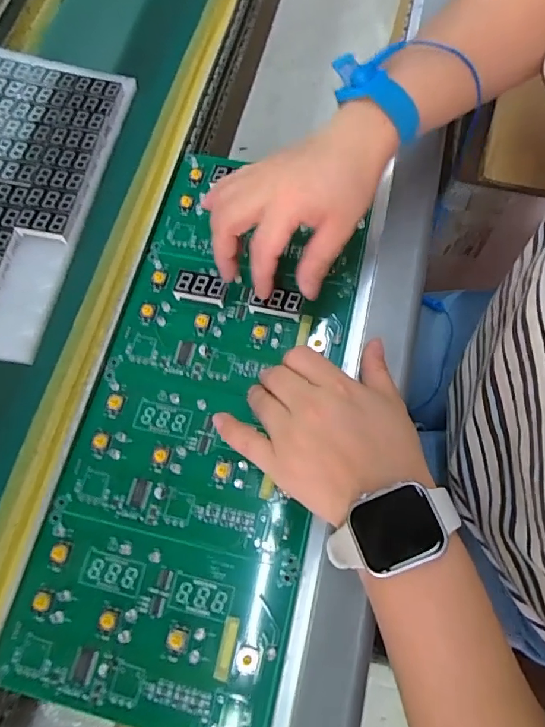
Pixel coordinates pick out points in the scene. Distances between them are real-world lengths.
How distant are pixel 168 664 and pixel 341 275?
0.934ft

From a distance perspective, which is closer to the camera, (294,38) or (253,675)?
(253,675)

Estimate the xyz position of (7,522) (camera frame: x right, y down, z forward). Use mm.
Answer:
(-172, 103, 311)

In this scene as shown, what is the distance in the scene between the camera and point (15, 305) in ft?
1.16

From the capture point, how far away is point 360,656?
0.27 m

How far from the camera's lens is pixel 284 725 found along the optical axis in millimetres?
257

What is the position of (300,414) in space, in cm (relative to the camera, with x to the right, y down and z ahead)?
(1.6, 2.8, 26.1)

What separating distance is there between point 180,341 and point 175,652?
0.662 ft

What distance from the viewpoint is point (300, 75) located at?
554 millimetres

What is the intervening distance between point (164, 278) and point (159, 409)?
10.4cm

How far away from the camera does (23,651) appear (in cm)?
29.3

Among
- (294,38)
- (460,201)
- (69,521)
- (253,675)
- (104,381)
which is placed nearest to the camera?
(253,675)

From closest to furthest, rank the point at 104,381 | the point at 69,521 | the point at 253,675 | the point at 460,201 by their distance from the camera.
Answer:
1. the point at 253,675
2. the point at 69,521
3. the point at 104,381
4. the point at 460,201

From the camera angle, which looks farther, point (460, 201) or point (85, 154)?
point (460, 201)

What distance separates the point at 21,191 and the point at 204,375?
0.20 m

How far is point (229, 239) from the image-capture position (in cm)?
31.6

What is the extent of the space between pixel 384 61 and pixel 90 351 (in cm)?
27.8

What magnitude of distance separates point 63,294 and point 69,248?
0.04m

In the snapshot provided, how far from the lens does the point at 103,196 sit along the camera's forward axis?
1.292 feet

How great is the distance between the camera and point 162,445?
1.073 feet

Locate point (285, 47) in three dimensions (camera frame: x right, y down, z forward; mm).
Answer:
(17, -384, 564)

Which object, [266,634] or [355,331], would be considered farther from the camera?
[355,331]

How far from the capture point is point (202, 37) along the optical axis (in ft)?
1.42
